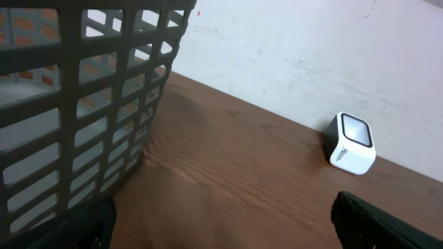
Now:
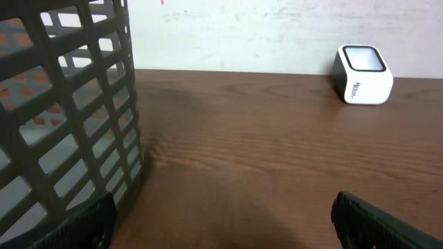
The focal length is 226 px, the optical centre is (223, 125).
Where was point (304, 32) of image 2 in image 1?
[312, 87]
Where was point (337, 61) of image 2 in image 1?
[333, 124]
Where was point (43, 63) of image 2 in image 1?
[119, 51]
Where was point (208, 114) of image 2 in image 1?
[206, 130]
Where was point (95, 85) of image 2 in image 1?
[141, 79]
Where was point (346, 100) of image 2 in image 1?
[331, 161]
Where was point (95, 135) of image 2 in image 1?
[122, 122]
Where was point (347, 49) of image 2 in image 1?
[344, 116]
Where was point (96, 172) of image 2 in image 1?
[106, 156]
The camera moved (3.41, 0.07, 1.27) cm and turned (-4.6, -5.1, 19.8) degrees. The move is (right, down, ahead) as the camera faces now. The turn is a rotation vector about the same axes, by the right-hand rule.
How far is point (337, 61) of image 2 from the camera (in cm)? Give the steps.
In image 1: (333, 124)
Lens distortion: small
Corrected for the turn = (333, 124) rotated by (4.6, 5.1, -19.8) degrees = (349, 63)
Parallax in x = 349 − 337 = 12 px
Pixels from centre = 349 − 223 = 126 px
Depth = (focal length × move right − pixels from centre × move ahead) ÷ parallax = (226 × 3.41 − 126 × 1.27) ÷ 12 = (770.66 − 160.02) ÷ 12 = 610.64 ÷ 12 = 50.9 cm
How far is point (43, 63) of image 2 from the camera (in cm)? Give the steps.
In image 1: (119, 51)
Lens distortion: small
Corrected for the turn = (119, 51) rotated by (4.6, 5.1, -19.8) degrees = (119, 70)
Parallax in x = 119 − 43 = 76 px
Pixels from centre = 119 − 223 = -104 px
Depth = (focal length × move right − pixels from centre × move ahead) ÷ parallax = (226 × 3.41 − (-104) × 1.27) ÷ 76 = (770.66 − (-132.08)) ÷ 76 = 902.74 ÷ 76 = 11.9 cm
